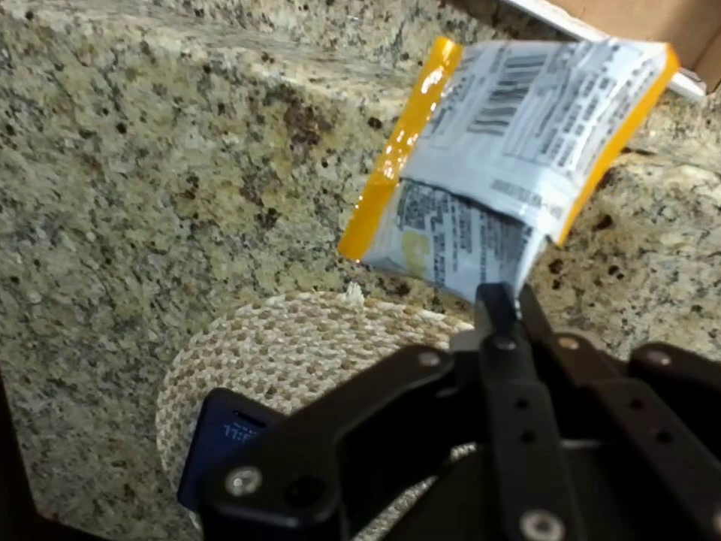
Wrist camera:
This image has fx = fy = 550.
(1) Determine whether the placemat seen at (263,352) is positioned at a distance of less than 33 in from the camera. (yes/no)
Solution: yes
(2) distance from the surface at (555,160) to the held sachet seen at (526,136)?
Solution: 0.5 in
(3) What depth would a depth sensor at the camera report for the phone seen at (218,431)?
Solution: 16.8 in
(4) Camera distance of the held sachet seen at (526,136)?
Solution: 5.9 in
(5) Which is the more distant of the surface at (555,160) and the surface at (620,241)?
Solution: the surface at (620,241)
